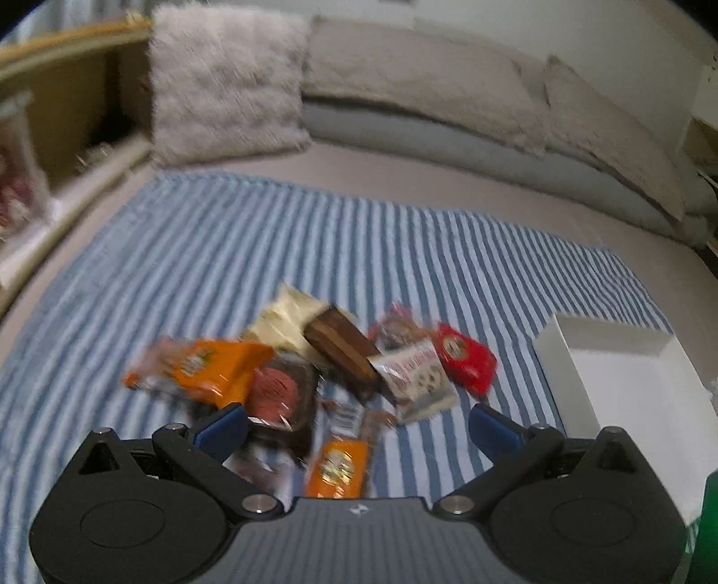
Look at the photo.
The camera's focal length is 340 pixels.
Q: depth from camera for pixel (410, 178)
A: The z-distance from the camera to pixel (410, 178) is 68.4 cm.
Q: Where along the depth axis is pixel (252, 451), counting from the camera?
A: Pixel (252, 451) sits 23.1 cm from the camera.
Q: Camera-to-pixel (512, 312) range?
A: The range from the camera to pixel (512, 312) is 40.5 cm.
